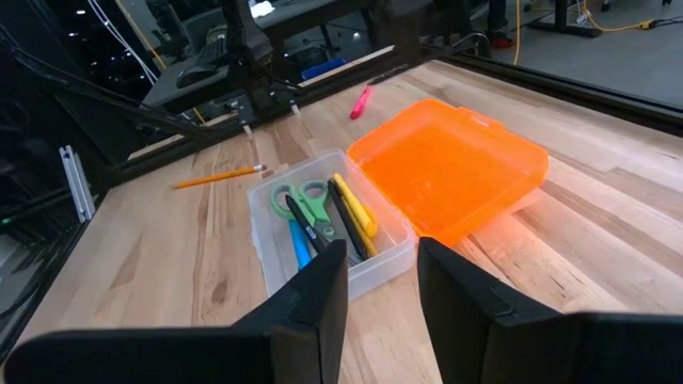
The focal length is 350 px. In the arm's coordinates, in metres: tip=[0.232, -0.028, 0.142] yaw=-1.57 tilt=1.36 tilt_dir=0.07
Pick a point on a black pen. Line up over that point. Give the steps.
Black pen: at (314, 236)
Going straight down, the gripper lands: below the image
Error right in the image ≈ -0.089 m
Error up in the image ≈ 0.179 m
Image right, in the arm's axes = (cos(yaw), sin(yaw)) = (cos(-1.57), sin(-1.57)) = (0.001, -1.000)
Image up, in the arm's axes = (-sin(yaw), cos(yaw)) = (1.000, 0.001)
Move = error right × image right + error up × image up = -0.089 × (0.001, -1.000) + 0.179 × (1.000, 0.001) = (0.179, 0.089) m
Goal = tip + move = (0.232, -0.028) + (0.179, 0.089) = (0.411, 0.061) m
Distance to move = √(0.179² + 0.089²) = 0.200 m
Lined up already (within 0.02 m)? 0.200 ≥ 0.02, so no
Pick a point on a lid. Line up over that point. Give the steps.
Lid: at (451, 169)
Going straight down, the gripper lands: below the image
Error right in the image ≈ 0.063 m
Error up in the image ≈ 0.257 m
Image right, in the arm's axes = (cos(yaw), sin(yaw)) = (cos(-1.57), sin(-1.57)) = (0.001, -1.000)
Image up, in the arm's axes = (-sin(yaw), cos(yaw)) = (1.000, 0.001)
Move = error right × image right + error up × image up = 0.063 × (0.001, -1.000) + 0.257 × (1.000, 0.001) = (0.257, -0.063) m
Goal = tip + move = (0.232, -0.028) + (0.257, -0.063) = (0.489, -0.091) m
Distance to move = √(0.257² + (-0.063)²) = 0.265 m
Lined up already (within 0.02 m)? 0.265 ≥ 0.02, so no
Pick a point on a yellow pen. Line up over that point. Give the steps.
Yellow pen: at (368, 224)
Going straight down, the gripper lands: below the image
Error right in the image ≈ -0.036 m
Error up in the image ≈ 0.188 m
Image right, in the arm's axes = (cos(yaw), sin(yaw)) = (cos(-1.57), sin(-1.57)) = (0.001, -1.000)
Image up, in the arm's axes = (-sin(yaw), cos(yaw)) = (1.000, 0.001)
Move = error right × image right + error up × image up = -0.036 × (0.001, -1.000) + 0.188 × (1.000, 0.001) = (0.188, 0.036) m
Goal = tip + move = (0.232, -0.028) + (0.188, 0.036) = (0.420, 0.008) m
Distance to move = √(0.188² + 0.036²) = 0.191 m
Lined up already (within 0.02 m)? 0.191 ≥ 0.02, so no
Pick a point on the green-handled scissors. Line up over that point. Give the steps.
Green-handled scissors: at (312, 203)
Going straight down, the gripper lands: below the image
Error right in the image ≈ -0.099 m
Error up in the image ≈ 0.243 m
Image right, in the arm's axes = (cos(yaw), sin(yaw)) = (cos(-1.57), sin(-1.57)) = (0.001, -1.000)
Image up, in the arm's axes = (-sin(yaw), cos(yaw)) = (1.000, 0.001)
Move = error right × image right + error up × image up = -0.099 × (0.001, -1.000) + 0.243 × (1.000, 0.001) = (0.243, 0.099) m
Goal = tip + move = (0.232, -0.028) + (0.243, 0.099) = (0.475, 0.071) m
Distance to move = √(0.243² + 0.099²) = 0.262 m
Lined up already (within 0.02 m)? 0.262 ≥ 0.02, so no
